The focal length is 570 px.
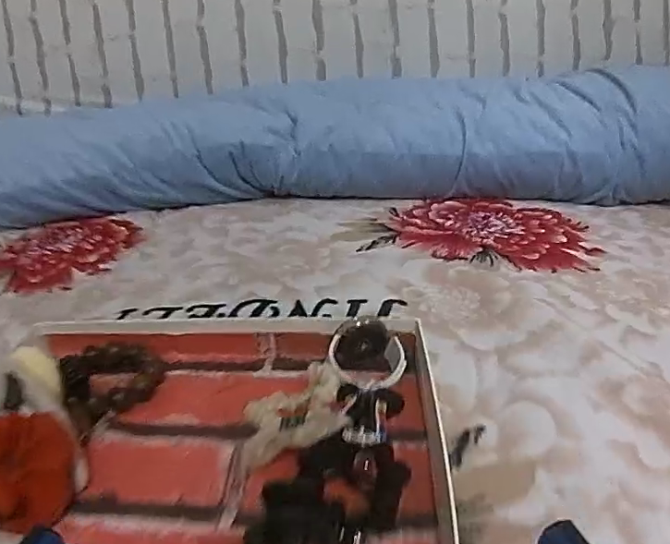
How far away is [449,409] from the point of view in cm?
38.9

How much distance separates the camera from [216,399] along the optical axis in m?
0.401

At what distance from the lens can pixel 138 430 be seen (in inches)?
14.51

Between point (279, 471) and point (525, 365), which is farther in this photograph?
point (525, 365)

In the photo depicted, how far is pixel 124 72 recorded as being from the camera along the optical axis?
1191mm

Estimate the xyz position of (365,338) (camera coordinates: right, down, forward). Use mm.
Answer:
(23, 50, 428)

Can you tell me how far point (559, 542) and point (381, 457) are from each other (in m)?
0.218

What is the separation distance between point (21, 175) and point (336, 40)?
0.697 metres

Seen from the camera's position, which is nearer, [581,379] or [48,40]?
[581,379]

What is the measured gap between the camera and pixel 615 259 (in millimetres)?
616

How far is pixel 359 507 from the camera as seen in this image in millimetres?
285

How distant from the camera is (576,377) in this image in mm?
399

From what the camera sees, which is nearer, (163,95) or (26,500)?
(26,500)

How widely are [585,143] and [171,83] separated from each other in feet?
2.873

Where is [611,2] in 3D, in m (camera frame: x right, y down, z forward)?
(0.627, -0.635, 1.087)

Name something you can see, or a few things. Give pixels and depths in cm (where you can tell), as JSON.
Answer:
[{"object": "black scrunchie", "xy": [321, 506], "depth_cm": 26.8}, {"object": "cream scrunchie", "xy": [293, 414], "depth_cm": 34.0}, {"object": "watch", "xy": [367, 349], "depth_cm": 43.5}, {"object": "brown bead bracelet", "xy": [113, 377]}]

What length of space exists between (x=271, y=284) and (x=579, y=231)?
1.361ft

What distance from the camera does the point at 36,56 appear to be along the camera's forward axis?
1166mm
